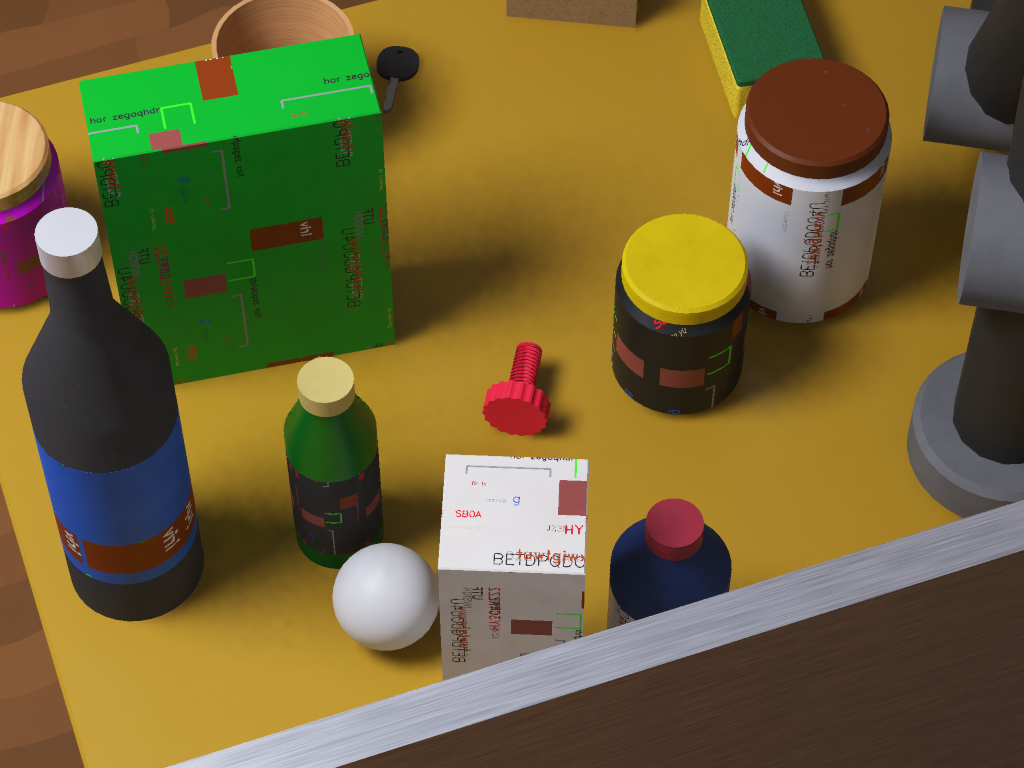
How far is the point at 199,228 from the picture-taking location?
1500 millimetres

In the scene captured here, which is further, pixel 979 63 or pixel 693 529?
pixel 979 63

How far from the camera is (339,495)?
147.6 centimetres

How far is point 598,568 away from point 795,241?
8.73 inches

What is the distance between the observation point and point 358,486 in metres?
1.48

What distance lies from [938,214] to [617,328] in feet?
0.81

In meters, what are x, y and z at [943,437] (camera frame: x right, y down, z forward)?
(0.246, 0.031, 1.548)

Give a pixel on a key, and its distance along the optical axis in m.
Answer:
(396,69), 1.753 m

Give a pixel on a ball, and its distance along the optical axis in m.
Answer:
[386,596], 1.463 m

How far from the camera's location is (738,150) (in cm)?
155.7

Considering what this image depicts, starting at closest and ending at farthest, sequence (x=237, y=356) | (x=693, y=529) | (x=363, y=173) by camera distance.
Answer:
1. (x=693, y=529)
2. (x=363, y=173)
3. (x=237, y=356)

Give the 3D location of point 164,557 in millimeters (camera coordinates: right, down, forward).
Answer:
(-189, 95, 1478)

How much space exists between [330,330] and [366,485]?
0.495 ft

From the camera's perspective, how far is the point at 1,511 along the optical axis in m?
2.35

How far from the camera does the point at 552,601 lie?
1.33m

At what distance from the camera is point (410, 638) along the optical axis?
1478mm

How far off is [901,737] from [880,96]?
0.55 meters

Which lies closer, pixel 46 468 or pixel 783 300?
pixel 46 468

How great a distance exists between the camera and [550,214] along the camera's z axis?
168.8cm
